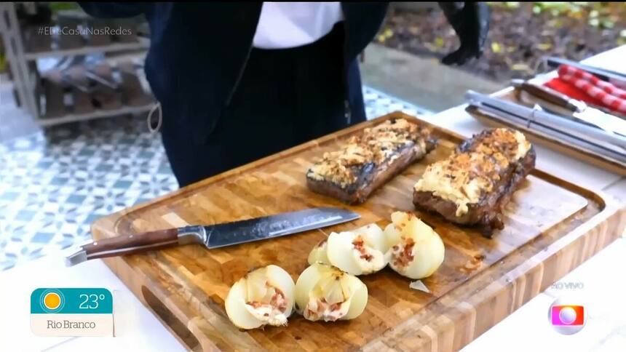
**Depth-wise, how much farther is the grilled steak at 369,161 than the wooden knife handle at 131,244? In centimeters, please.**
15.5

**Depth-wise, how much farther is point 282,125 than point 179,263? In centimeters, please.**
42.6

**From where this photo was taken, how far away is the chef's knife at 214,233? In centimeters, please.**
105.5

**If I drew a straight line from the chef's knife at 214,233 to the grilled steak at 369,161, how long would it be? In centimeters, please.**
23.9

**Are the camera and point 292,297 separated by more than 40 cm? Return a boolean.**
true

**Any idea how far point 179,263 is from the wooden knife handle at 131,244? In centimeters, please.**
5.8

